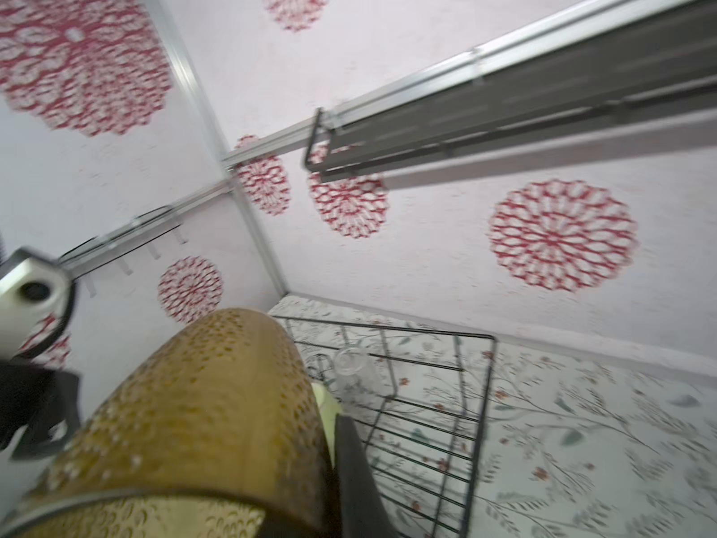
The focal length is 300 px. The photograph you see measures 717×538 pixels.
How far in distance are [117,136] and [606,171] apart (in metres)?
0.905

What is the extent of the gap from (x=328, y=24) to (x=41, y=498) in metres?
0.595

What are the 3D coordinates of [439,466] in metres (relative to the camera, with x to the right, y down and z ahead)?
(0.104, 0.242, 0.413)

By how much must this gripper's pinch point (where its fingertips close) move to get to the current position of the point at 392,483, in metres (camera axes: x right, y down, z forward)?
(0.054, 0.218, 0.316)

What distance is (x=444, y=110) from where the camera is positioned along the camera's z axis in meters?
0.400

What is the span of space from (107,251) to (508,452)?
81.8 cm

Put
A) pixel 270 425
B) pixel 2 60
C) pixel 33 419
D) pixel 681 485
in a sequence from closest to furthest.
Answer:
pixel 270 425 < pixel 33 419 < pixel 681 485 < pixel 2 60

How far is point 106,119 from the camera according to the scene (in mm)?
612

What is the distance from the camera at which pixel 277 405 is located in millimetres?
68

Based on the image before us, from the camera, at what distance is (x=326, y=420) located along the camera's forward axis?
14.62 inches

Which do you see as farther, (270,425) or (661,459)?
(661,459)

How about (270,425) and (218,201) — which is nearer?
(270,425)

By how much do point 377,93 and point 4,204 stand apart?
0.718 m

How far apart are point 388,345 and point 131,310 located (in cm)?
61.2

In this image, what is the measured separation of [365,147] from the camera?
45.8cm

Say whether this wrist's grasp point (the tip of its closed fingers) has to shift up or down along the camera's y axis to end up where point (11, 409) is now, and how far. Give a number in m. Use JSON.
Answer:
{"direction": "down", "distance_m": 0.061}

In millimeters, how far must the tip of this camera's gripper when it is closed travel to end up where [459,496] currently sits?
376

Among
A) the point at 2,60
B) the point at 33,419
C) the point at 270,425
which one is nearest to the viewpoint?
the point at 270,425

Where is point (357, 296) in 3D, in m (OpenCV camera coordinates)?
(-0.007, 0.067, 0.802)

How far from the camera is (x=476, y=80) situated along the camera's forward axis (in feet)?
1.264

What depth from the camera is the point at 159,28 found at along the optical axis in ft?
2.216

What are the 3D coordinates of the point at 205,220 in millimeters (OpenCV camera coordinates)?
(-430, -126, 795)

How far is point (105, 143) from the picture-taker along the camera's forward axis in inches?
24.18

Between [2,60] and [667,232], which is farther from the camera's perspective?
[2,60]

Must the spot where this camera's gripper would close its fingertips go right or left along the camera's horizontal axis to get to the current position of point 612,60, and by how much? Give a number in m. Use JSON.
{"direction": "right", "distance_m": 0.243}

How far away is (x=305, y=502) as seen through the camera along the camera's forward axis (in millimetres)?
61

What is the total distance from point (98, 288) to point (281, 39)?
0.631 metres
